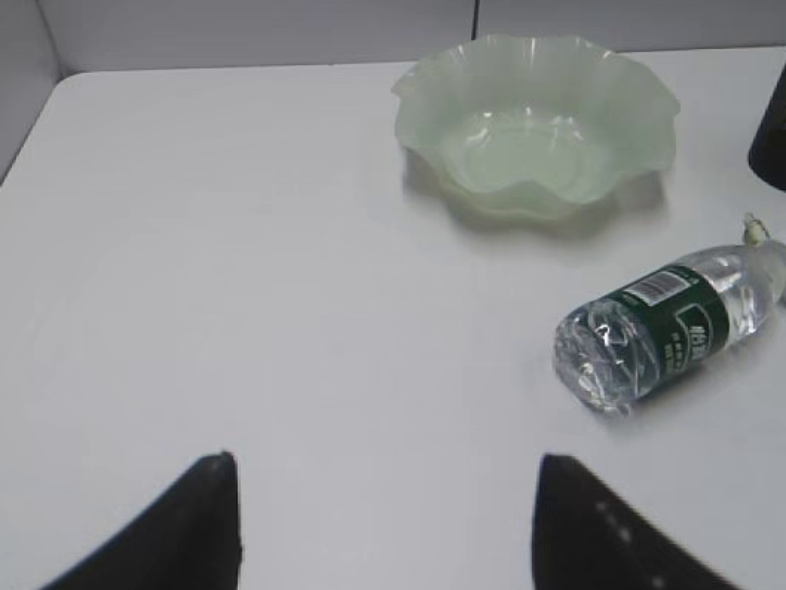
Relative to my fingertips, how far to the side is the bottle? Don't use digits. Right: six inches.
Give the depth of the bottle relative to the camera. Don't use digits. Sixteen inches.
